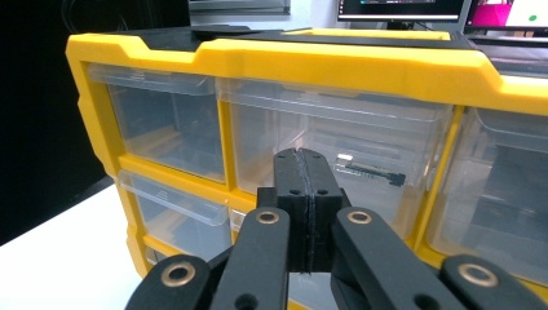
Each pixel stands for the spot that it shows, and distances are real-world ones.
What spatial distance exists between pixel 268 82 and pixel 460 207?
0.111 metres

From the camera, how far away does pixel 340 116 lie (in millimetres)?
128

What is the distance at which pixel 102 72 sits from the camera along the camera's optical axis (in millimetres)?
201

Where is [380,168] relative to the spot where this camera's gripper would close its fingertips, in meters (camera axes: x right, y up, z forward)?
(0.046, -0.001, 0.031)

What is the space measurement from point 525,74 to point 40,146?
1478 mm

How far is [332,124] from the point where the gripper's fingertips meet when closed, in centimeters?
4.6

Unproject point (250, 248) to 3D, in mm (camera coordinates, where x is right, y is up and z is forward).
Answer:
(-5, -21, 62)

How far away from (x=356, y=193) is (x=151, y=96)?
156 mm

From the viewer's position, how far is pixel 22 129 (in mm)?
1078

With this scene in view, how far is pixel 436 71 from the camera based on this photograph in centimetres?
10.3

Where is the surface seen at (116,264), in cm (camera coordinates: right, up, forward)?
(-22.9, -16.1, 40.9)

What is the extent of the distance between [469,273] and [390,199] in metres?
0.093

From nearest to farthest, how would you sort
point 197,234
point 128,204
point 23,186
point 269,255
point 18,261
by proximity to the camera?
point 269,255 → point 197,234 → point 128,204 → point 18,261 → point 23,186

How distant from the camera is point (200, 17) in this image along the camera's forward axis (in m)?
1.499

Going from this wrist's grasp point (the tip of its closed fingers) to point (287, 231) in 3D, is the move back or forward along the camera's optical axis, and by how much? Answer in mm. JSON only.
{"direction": "back", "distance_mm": 44}

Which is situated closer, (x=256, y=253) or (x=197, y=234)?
(x=256, y=253)

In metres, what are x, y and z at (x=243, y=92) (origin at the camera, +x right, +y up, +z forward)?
(-0.016, 0.034, 0.152)

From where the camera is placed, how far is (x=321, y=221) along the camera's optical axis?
0.085 metres

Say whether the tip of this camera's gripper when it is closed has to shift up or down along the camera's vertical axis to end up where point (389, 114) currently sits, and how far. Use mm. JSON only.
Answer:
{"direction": "up", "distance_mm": 24}

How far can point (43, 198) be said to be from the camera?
119.7 centimetres

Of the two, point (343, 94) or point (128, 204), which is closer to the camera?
point (343, 94)

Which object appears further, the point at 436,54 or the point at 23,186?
the point at 23,186

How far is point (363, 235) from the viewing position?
67 mm

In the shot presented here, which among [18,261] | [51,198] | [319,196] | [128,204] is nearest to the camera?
[319,196]

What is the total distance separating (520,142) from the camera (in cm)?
10.1

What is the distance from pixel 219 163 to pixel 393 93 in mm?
125
